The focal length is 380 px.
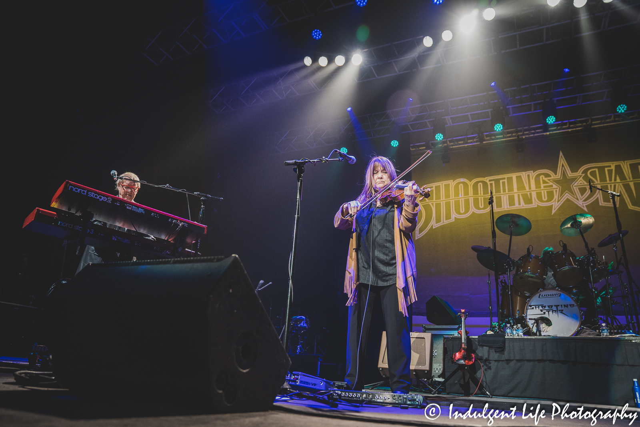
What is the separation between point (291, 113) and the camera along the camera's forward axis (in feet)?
27.8

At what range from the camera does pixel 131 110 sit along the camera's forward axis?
605cm

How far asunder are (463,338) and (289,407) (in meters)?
2.76

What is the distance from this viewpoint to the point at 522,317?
4.92 m

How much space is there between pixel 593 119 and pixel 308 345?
7253 millimetres

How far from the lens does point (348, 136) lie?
339 inches

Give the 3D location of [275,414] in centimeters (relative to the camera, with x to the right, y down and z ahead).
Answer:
(-19, 84, 159)

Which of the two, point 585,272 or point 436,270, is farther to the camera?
point 436,270

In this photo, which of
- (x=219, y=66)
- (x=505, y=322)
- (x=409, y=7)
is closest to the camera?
(x=505, y=322)

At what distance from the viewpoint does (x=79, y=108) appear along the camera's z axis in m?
5.34

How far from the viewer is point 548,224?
7.27 metres

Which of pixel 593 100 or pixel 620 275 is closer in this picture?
pixel 620 275

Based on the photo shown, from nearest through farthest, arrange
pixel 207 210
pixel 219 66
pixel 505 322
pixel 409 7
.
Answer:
pixel 505 322 → pixel 409 7 → pixel 219 66 → pixel 207 210

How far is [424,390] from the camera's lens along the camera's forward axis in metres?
4.33

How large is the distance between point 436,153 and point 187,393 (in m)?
7.97

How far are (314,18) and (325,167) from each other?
10.8 ft

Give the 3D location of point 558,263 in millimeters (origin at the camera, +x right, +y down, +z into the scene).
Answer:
(3407, 714, 5402)

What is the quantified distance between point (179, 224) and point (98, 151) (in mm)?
3195

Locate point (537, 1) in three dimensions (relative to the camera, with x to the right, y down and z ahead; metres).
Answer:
(3.22, -3.15, 5.61)

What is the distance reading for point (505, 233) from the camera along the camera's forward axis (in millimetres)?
6496

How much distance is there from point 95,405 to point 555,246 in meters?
7.71

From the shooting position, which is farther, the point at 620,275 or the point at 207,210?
the point at 207,210

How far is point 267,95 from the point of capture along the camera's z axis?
316 inches
